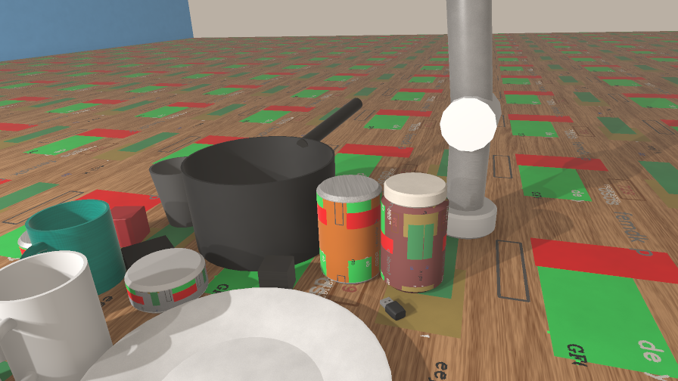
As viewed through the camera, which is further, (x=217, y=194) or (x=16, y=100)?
(x=16, y=100)

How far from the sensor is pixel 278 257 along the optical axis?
19.56 inches

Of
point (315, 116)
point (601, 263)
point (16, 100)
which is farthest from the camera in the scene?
point (16, 100)

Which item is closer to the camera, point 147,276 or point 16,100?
point 147,276

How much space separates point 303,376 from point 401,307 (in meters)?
0.12

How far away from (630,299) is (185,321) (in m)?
0.46

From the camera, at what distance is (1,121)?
1348mm

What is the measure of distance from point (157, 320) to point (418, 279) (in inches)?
10.48

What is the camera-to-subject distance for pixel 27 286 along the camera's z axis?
39.4 cm

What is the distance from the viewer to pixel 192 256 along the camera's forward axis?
19.70 inches

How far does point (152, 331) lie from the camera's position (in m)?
0.41

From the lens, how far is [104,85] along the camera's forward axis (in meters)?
1.96

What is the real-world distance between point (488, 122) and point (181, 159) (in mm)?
450

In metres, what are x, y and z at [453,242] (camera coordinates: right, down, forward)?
(0.153, 0.069, 0.581)

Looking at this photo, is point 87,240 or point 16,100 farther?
point 16,100

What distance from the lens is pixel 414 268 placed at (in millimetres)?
462

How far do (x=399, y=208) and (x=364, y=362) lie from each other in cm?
15.4

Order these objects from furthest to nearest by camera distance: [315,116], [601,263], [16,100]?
[16,100] → [315,116] → [601,263]

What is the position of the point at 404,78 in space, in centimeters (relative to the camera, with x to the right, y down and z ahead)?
(28.1, -47.9, 186.4)

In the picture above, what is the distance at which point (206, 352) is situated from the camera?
15.82 inches

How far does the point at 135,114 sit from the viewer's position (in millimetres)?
1378

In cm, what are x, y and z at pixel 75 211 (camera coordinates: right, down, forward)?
(-32.1, 2.5, 52.8)

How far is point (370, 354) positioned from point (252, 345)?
11.5cm
